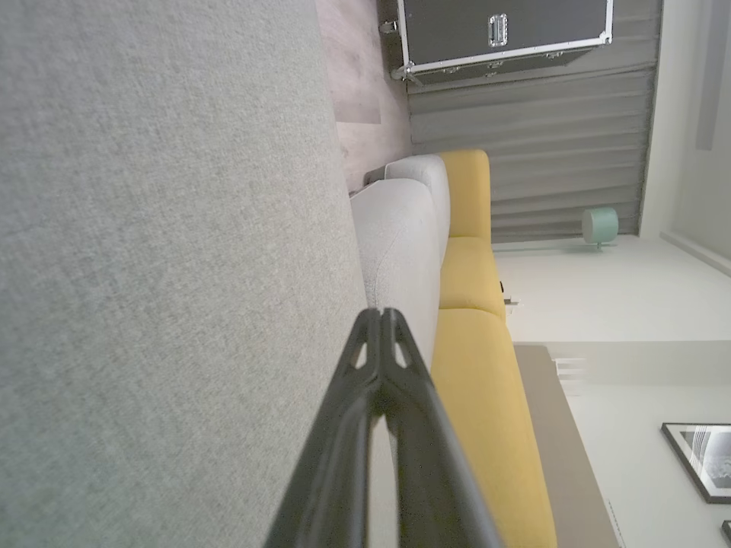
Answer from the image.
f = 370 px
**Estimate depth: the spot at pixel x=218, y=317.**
roughly 169 millimeters

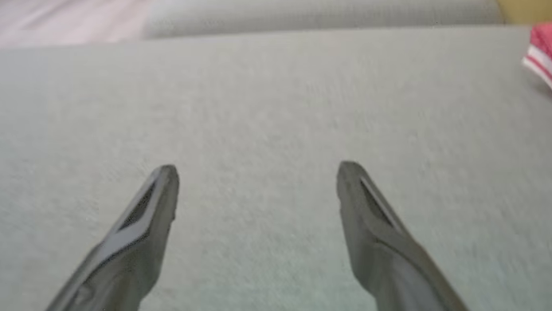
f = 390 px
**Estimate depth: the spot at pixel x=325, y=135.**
roughly 238 millimeters

